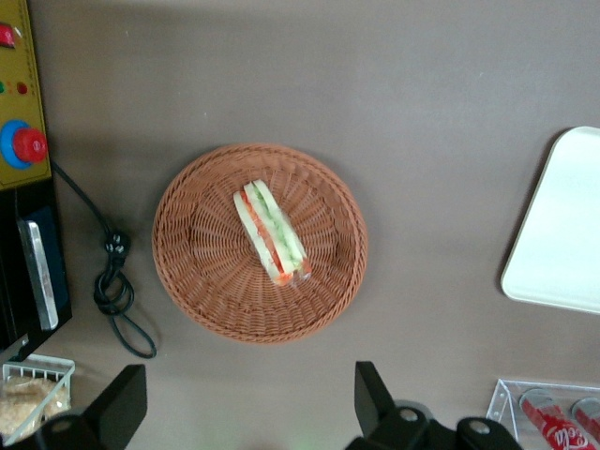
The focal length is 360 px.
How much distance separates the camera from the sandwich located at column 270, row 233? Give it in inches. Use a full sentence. The camera sees the sandwich located at column 270, row 233 at a depth of 17.9 inches.
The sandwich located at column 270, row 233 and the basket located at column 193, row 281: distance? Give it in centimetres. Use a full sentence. As the crow flies, the sandwich located at column 270, row 233 to the basket located at column 193, row 281 is 17.1 centimetres.
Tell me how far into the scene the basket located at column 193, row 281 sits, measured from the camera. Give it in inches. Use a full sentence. From where the picture was taken, the basket located at column 193, row 281 is about 21.5 inches away.
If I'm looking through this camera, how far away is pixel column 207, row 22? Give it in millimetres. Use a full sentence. Pixel column 207, row 22 is at a depth of 463 millimetres.
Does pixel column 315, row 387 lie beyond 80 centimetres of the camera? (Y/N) N
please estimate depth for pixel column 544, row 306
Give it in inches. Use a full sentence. The camera sees pixel column 544, row 306 at a depth of 23.0 inches.
